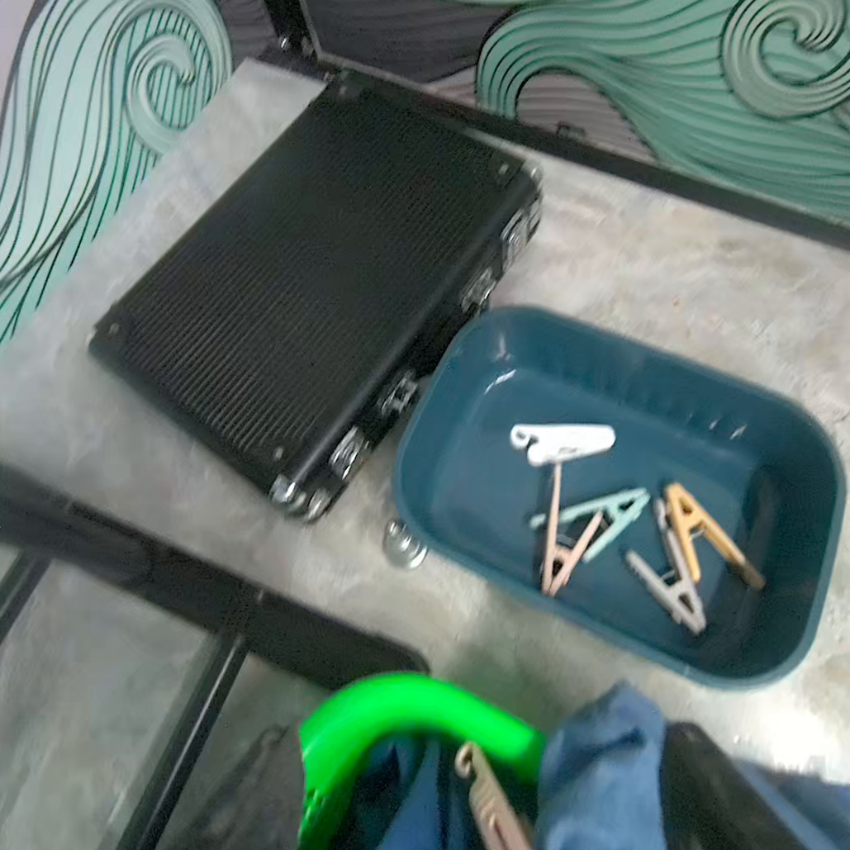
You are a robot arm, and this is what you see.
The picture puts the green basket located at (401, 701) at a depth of 25.8 centimeters.
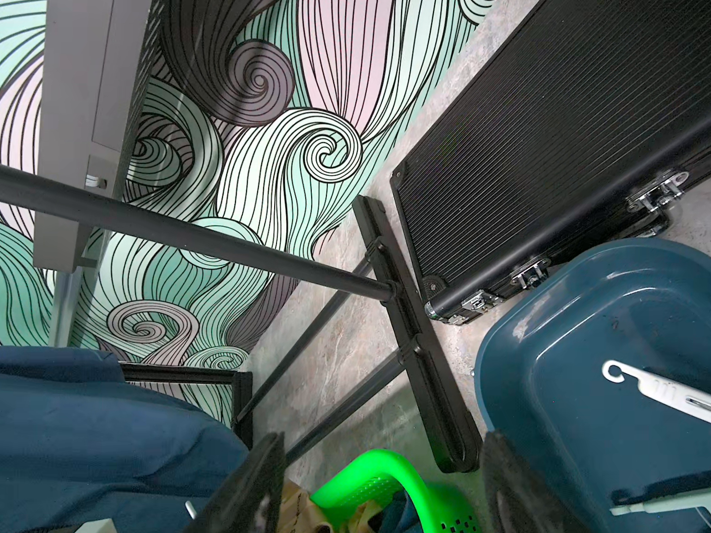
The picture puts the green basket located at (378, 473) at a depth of 28.2 centimeters.
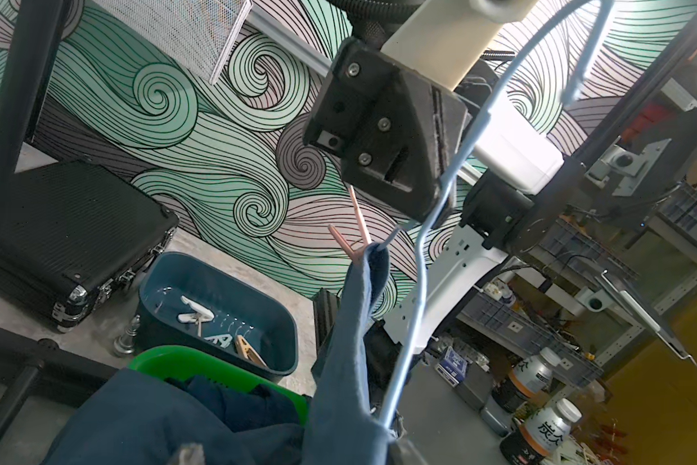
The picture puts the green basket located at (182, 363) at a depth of 41.1 centimeters.
